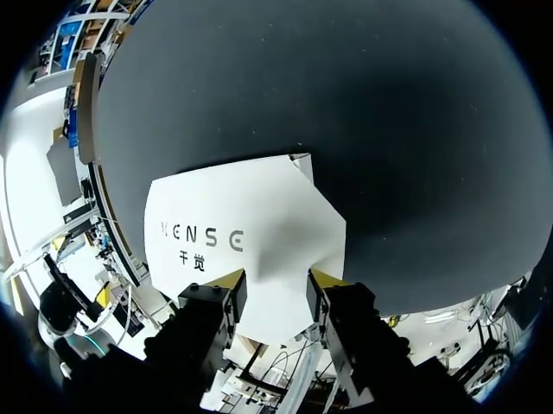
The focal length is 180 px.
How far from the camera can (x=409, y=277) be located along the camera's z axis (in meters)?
0.146

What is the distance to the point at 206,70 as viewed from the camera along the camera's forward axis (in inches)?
5.98

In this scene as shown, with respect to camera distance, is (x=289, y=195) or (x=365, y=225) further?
(x=365, y=225)

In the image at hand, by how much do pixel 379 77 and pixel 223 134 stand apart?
0.520 feet

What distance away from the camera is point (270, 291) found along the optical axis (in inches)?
5.62

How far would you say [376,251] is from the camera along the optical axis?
0.500 feet

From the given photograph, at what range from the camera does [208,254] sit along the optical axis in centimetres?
16.5

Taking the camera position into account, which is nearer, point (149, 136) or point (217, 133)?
point (217, 133)

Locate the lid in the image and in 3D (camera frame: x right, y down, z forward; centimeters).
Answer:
(238, 228), at (-3.3, 1.7, 14.7)

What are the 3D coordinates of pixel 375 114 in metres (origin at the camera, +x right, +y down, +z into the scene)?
(0.075, -0.072, 0.113)

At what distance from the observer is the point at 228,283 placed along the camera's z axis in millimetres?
98

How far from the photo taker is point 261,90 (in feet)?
0.464

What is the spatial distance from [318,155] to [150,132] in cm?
26.8

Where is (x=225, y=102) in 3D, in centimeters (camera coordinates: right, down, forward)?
(-5.4, -10.8, 15.9)

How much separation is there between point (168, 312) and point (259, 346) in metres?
2.695

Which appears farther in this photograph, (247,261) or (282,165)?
(247,261)

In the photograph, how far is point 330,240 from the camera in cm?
12.2

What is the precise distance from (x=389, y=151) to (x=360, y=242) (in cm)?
8.6
